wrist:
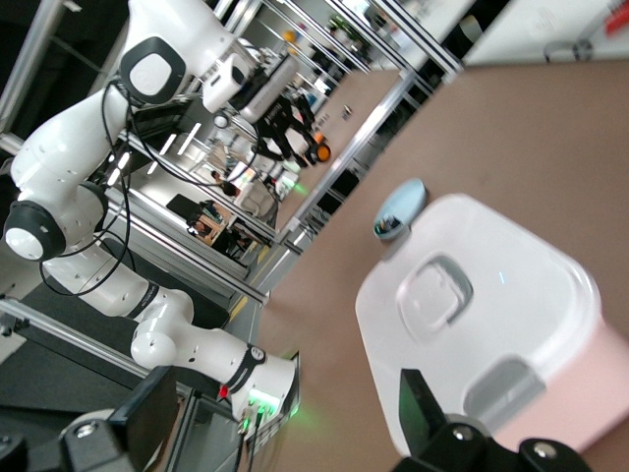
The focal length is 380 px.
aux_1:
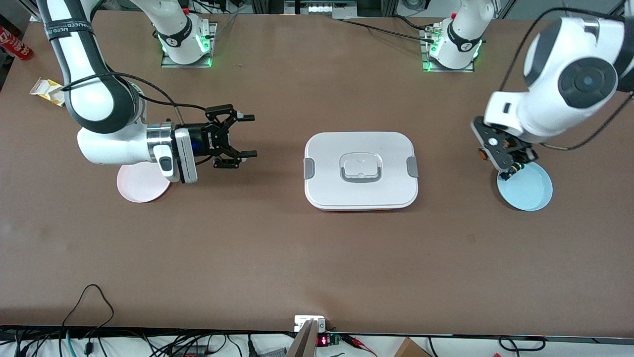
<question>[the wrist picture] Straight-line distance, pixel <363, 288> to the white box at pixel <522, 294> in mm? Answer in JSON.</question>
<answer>{"answer_mm": 287}</answer>
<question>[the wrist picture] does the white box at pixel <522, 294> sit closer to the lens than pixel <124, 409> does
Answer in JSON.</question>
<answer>{"answer": false}</answer>
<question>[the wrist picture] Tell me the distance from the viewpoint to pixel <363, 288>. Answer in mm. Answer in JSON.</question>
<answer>{"answer_mm": 601}</answer>
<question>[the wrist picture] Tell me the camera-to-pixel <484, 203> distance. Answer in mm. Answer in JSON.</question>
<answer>{"answer_mm": 745}</answer>
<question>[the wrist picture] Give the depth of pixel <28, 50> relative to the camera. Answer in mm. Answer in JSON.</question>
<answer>{"answer_mm": 1268}</answer>
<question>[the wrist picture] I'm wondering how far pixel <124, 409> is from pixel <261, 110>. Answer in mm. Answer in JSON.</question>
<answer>{"answer_mm": 487}</answer>
